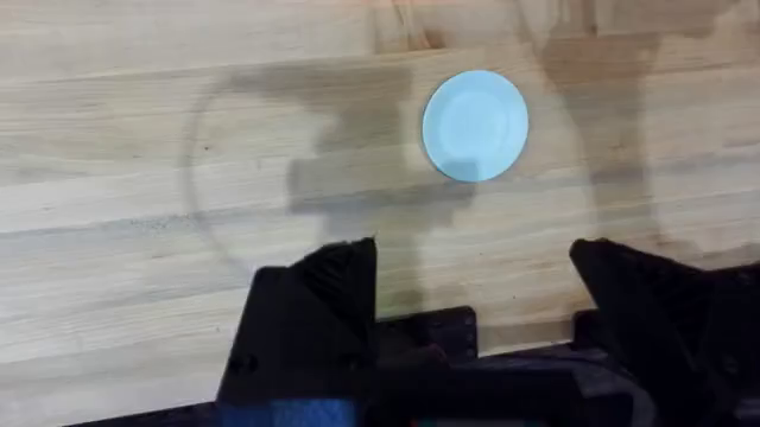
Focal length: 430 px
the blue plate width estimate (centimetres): 11
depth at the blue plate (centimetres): 45
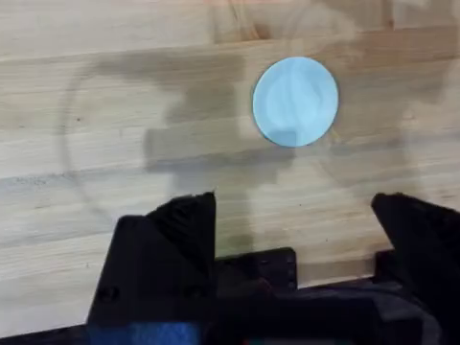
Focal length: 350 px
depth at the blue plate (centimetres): 45
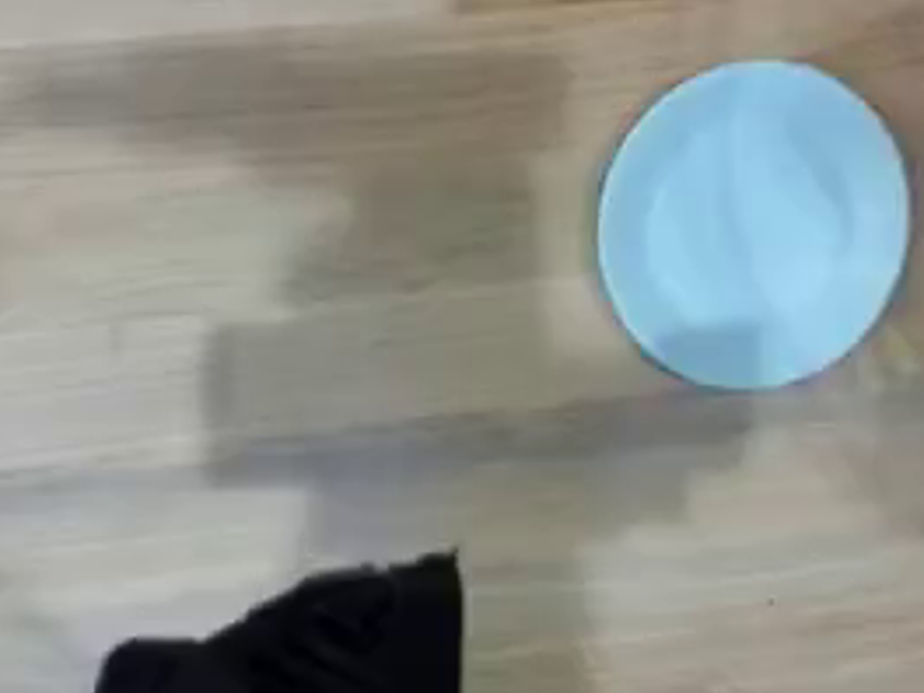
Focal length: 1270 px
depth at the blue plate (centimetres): 45
